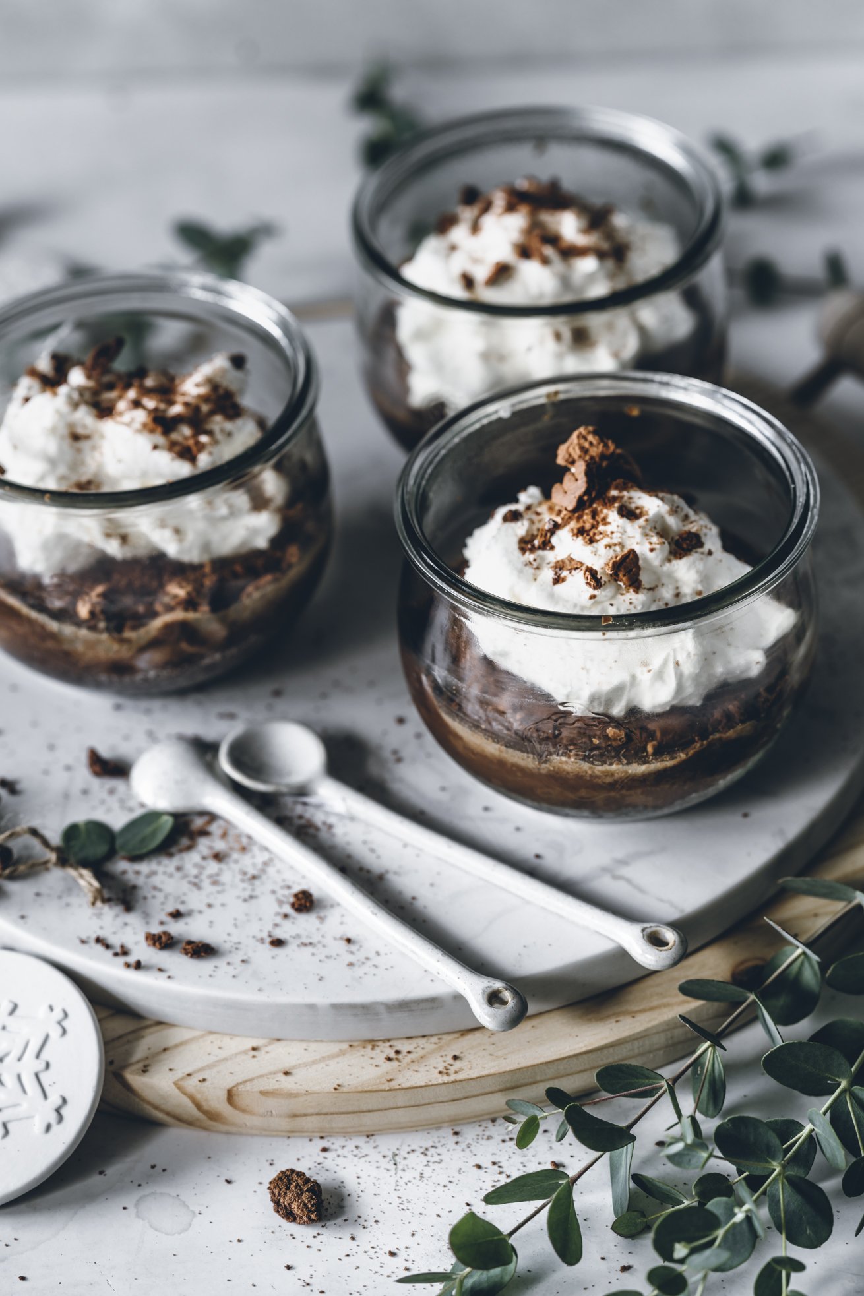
Looking at the picture, what's the actual width of the whipped cream topping near (613, 581) in cm?
6.0
What is the longest dimension of the glass jar rim near (628, 393) in cm?
8.4
What depth does the camera see the whipped cream topping near (613, 581) at in cm?
38.5
Work out how far the eucalyptus sprig near (382, 114) is from the camera's viewpoint. Report lengths in cm.
63.7
would the chocolate dessert in jar near (607, 591) be more than 20cm across
(yes/no)
no
